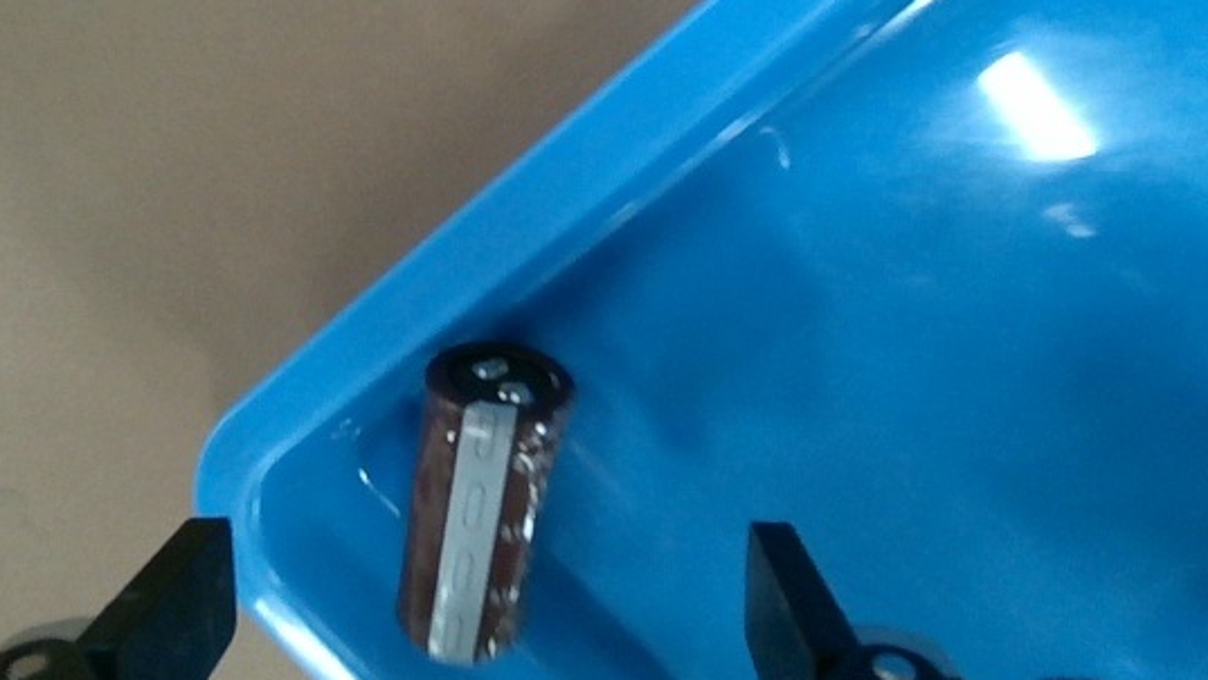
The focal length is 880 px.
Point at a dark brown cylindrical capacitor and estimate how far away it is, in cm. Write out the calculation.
Location: (500, 399)
Edge pixels: (465, 662), (504, 344)
Span in the image = √((504 - 465)² + (662 - 344)²) = 320 px
Real span ≈ 6.5 cm
Depth = focal length × real span / span in the image = 880 × 6.5 / 320 = 17.9 cm
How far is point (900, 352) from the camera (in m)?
0.167
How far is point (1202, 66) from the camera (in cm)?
14.0
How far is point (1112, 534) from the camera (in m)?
0.170
